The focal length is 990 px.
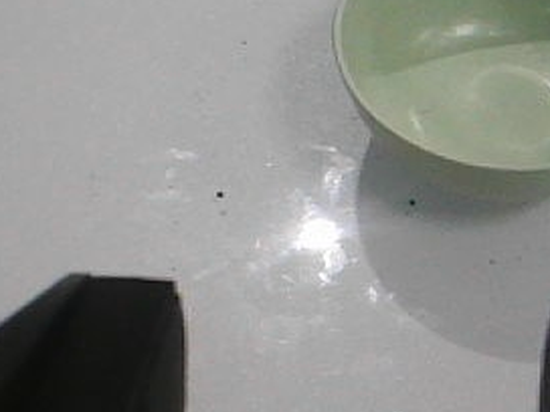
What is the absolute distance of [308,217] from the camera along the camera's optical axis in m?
0.400

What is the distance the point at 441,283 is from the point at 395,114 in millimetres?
79

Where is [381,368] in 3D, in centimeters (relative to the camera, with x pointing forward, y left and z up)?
(36.1, -3.8, -5.8)

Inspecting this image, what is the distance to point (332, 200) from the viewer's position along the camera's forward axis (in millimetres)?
403

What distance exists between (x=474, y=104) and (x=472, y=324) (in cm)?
10.2

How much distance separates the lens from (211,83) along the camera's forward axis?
0.445m

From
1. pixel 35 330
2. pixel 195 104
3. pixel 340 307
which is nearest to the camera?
pixel 35 330

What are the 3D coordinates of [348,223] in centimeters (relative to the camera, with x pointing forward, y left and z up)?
(39.6, -2.9, -0.7)

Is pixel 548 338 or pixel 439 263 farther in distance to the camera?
pixel 439 263

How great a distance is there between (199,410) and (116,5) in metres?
0.211

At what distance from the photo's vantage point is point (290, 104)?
1.422 ft

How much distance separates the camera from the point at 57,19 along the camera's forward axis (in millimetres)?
477

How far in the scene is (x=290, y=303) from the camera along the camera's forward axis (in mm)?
380

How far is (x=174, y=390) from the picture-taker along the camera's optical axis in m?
0.115

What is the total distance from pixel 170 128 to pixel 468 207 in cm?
13.3

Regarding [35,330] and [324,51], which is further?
[324,51]

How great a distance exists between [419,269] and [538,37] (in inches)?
4.92

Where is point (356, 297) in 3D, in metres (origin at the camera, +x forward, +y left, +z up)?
(0.378, -0.031, -0.035)

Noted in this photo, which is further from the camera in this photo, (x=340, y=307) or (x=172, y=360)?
(x=340, y=307)

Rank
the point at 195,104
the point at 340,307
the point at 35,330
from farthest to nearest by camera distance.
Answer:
the point at 195,104 > the point at 340,307 > the point at 35,330

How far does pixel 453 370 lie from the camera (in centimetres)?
35.7

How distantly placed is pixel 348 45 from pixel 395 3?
0.141 feet

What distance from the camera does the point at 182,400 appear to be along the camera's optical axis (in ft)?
0.400
